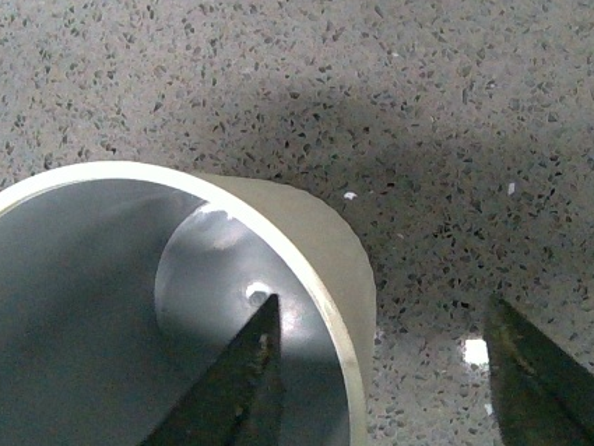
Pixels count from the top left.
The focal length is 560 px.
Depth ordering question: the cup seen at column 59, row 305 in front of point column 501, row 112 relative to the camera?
yes
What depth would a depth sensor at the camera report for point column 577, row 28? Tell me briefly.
0.161 metres from the camera.
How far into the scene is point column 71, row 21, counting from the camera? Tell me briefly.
Roughly 0.191 metres.
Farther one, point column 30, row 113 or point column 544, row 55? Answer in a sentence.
Point column 30, row 113 is more distant.
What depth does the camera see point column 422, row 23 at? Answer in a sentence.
Point column 422, row 23 sits about 0.169 metres away.
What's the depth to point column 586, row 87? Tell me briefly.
Approximately 0.162 metres.
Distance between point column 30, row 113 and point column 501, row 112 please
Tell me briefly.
roughly 0.158 metres
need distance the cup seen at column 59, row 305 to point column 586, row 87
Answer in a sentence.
They're about 0.158 metres apart.
